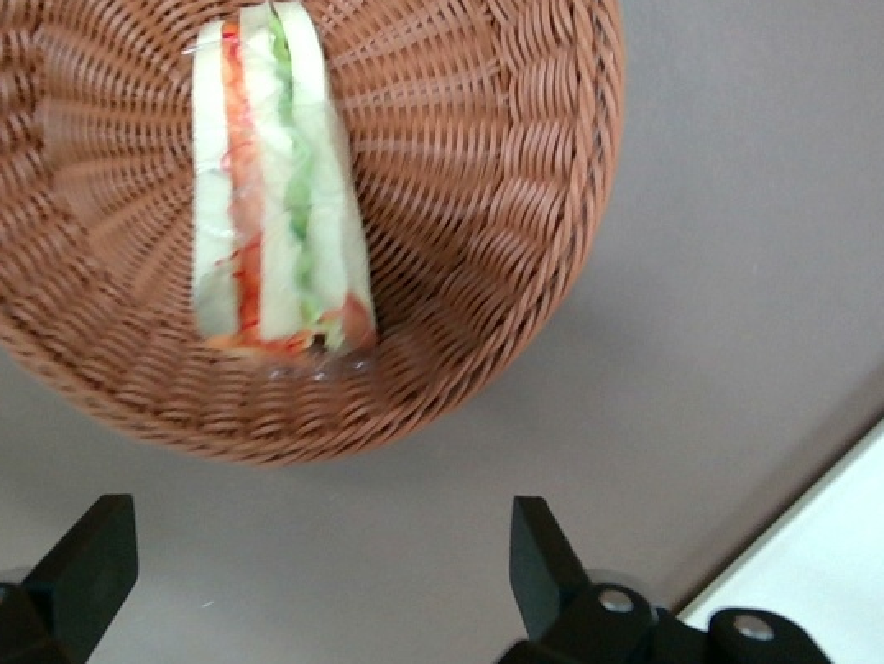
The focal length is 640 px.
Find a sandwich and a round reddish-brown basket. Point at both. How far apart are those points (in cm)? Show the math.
Sandwich: pixel (281, 288), depth ≈ 19.0 cm
Round reddish-brown basket: pixel (40, 20), depth ≈ 28.7 cm
Difference across the image ≈ 17.5 cm
Depth difference = 28.7 − 19.0 = 9.7 cm
Distance = √(difference across the image² + depth difference²) = √(17.5² + 9.7²) = 20.0 cm
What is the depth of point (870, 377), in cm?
28.7
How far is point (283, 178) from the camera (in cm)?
20.9
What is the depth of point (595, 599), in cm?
10.4
